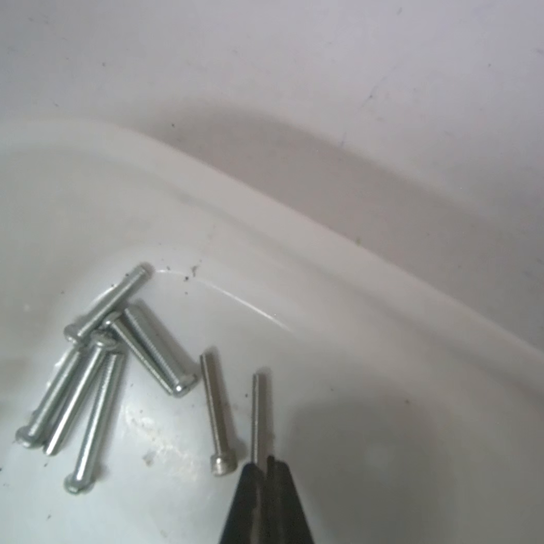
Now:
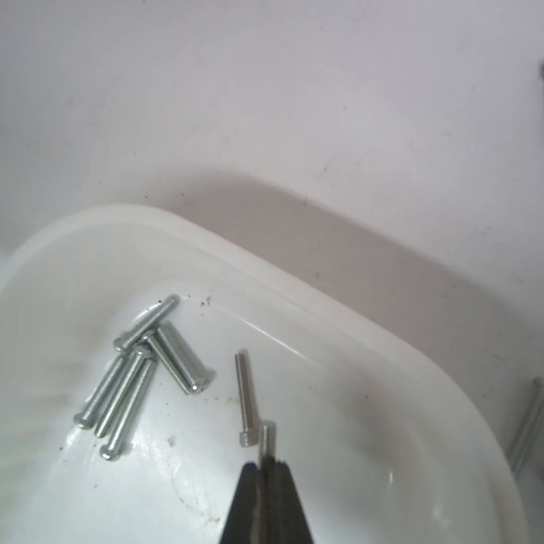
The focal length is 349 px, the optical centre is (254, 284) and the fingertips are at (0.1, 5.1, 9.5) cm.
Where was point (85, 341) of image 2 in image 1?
[25, 332]
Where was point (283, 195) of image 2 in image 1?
[308, 131]
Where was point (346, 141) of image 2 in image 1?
[400, 58]
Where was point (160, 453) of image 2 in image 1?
[133, 474]
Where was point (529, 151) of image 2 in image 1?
out of view
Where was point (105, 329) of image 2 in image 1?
[53, 314]
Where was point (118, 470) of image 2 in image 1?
[79, 497]
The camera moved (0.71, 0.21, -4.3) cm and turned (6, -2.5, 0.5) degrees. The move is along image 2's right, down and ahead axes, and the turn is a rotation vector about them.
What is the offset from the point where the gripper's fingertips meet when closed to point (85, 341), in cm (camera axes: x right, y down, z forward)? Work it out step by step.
In image 1: (25, 332)
Lens distortion: small
Without the rotation = (25, 332) rotated by (-6, 2.5, -0.5) degrees = (42, 370)
Parallax in x = 42 − 85 = -43 px
Pixels from centre = 42 − 254 = -212 px
Depth = (focal length × move right − pixels from centre × move ahead) ÷ parallax = (349 × 0.71 − (-212) × (-4.3)) ÷ (-43) = (247.79 − 911.6) ÷ (-43) = -663.81 ÷ (-43) = 15.4 cm
Right of the camera = (x − centre x) × depth ÷ focal length = (85 − 254) × 15.4 ÷ 349 = -7.5 cm
Down from the camera = (y − centre y) × depth ÷ focal length = (341 − 284) × 15.4 ÷ 349 = 2.5 cm
Offset = (right, down, depth) − fingertips = (-7.5, 2.5, 15.4) − (0.1, 5.1, 9.5) = (-7.6, -2.6, 5.9) cm
If I closed now, would that point be between the fingertips? no
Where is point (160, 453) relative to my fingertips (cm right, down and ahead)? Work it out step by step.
In image 1: (133, 474)
Lens distortion: small
Without the rotation = (133, 474) rotated by (-6, 2.5, -0.5) degrees = (144, 522)
Parallax in y = 522 − 453 = 69 px
Pixels from centre = 522 − 284 = 238 px
Depth = (focal length × move down − pixels from centre × move ahead) ÷ parallax = (349 × 0.21 − 238 × (-4.3)) ÷ 69 = (73.29 − (-1023.4)) ÷ 69 = 1096.69 ÷ 69 = 15.9 cm
Right of the camera ≈ -4.3 cm
Down from the camera ≈ 7.1 cm
Offset = (right, down, depth) − fingertips = (-4.3, 7.1, 15.9) − (0.1, 5.1, 9.5) = (-4.4, 2.0, 6.4) cm
If I closed now, would that point be between the fingertips? no
